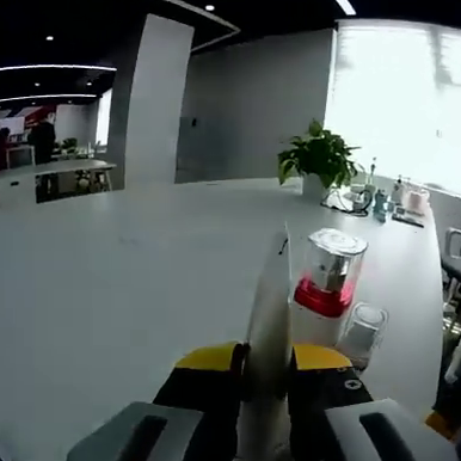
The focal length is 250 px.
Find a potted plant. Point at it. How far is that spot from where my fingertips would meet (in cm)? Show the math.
Where the fingertips would meet: pixel (252, 324), depth ≈ 12.4 cm
Potted plant: pixel (318, 155), depth ≈ 108.1 cm
Ahead = object depth − fingertip depth = 108.1 − 12.4 = 95.7 cm
Right of the fingertips ≈ 27.8 cm
Down from the fingertips ≈ -37.3 cm
Total distance = √(ahead² + right² + down²) = √(95.7² + 27.8² + (-37.3)²) = 106.4 cm
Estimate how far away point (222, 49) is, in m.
2.791
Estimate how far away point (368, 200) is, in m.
1.166
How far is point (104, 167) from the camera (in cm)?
202.4
